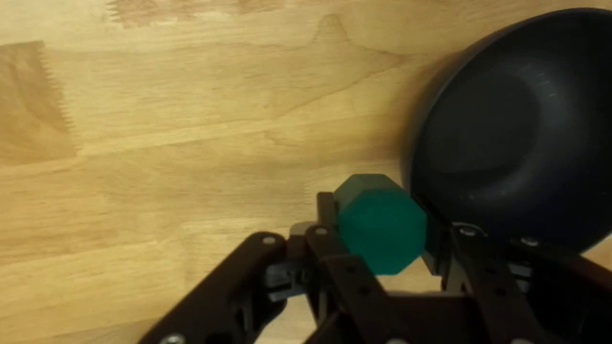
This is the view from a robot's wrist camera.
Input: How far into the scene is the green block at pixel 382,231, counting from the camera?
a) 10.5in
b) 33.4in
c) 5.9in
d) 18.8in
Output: c) 5.9in
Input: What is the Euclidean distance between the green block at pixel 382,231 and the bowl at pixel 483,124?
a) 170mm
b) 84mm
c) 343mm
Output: a) 170mm
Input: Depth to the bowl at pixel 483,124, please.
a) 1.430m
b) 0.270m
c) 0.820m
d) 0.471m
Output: b) 0.270m
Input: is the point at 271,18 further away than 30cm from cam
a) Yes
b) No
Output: b) No
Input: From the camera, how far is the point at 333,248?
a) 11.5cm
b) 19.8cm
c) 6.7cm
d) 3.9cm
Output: a) 11.5cm
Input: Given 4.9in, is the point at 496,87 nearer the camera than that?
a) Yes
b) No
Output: b) No
